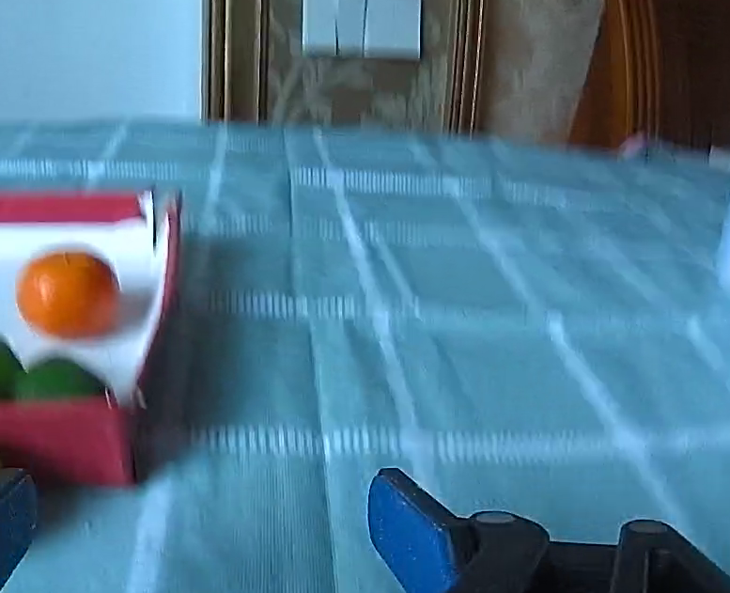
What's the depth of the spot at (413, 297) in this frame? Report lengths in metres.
0.361
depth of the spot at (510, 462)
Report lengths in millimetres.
248
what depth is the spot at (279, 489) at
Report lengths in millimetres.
221
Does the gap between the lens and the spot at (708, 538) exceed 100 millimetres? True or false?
True
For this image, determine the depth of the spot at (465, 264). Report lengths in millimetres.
410
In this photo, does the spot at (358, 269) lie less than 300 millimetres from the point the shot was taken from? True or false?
False
